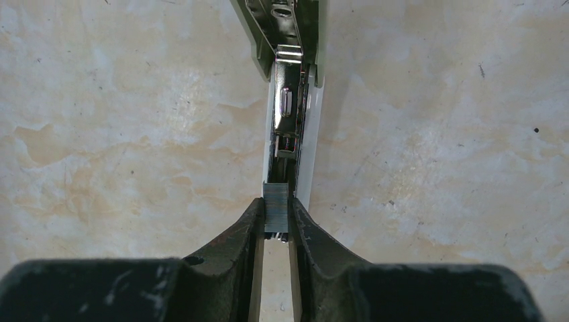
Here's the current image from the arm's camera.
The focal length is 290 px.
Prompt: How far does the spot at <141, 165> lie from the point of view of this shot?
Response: 0.194 m

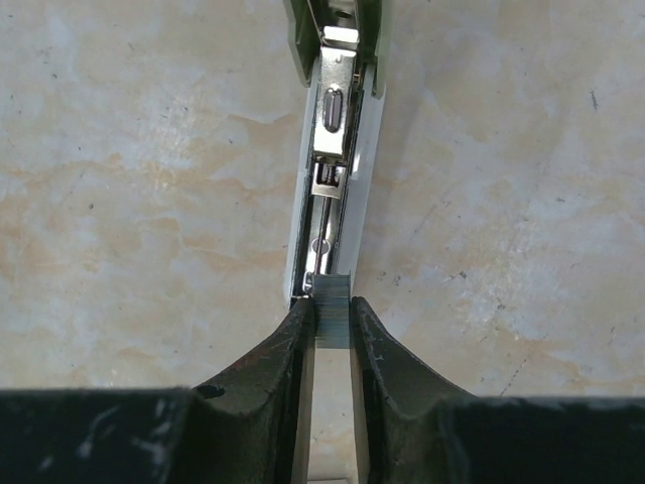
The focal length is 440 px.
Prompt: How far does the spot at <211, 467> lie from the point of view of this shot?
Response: 0.039 m

